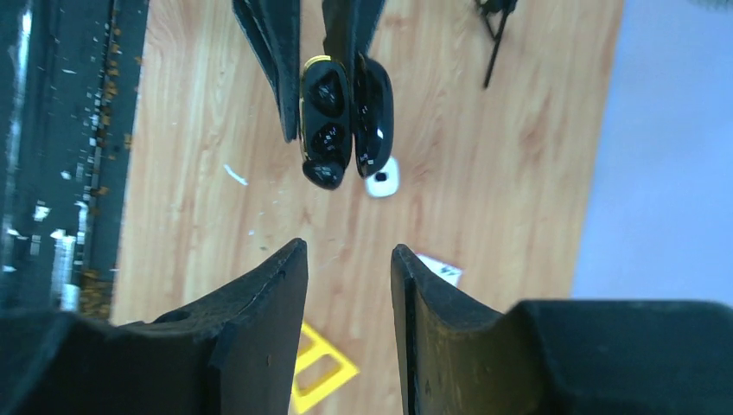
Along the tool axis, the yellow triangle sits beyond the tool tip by 6.3 cm.
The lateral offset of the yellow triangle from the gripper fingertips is 5.1 cm to the left.
